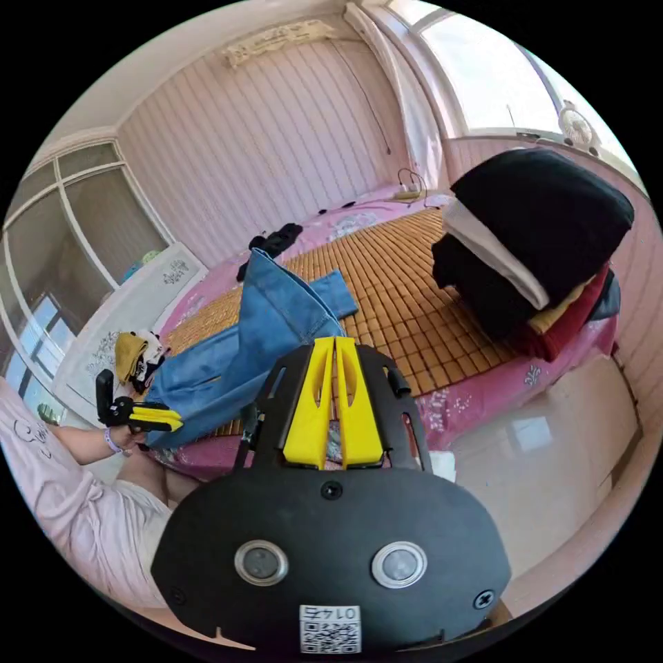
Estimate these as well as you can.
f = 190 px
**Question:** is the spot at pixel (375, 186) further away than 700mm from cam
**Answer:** Yes.

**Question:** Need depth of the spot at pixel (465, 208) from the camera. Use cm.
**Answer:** Approximately 22.3cm.

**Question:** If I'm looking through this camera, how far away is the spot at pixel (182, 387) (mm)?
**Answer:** Roughly 537mm.

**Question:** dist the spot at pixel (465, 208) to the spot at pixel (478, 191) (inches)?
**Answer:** Around 1.6in.

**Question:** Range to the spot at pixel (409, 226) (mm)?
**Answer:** Somewhere near 697mm.

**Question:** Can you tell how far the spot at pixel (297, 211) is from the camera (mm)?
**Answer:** Close to 1638mm.

